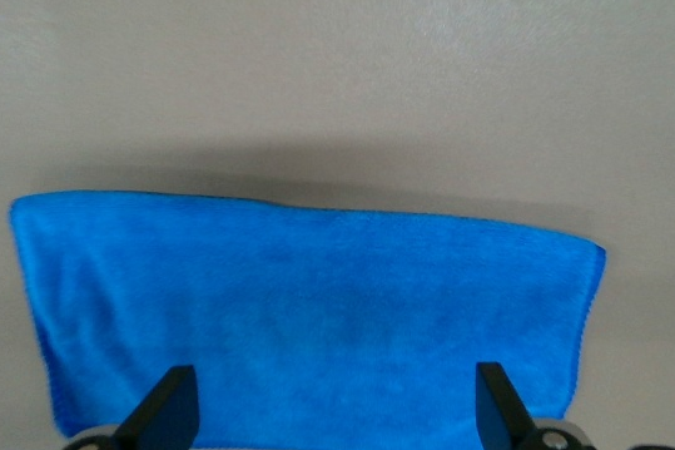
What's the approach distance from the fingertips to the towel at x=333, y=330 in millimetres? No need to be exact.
96
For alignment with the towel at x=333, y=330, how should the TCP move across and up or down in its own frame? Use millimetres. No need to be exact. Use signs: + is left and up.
7, -23
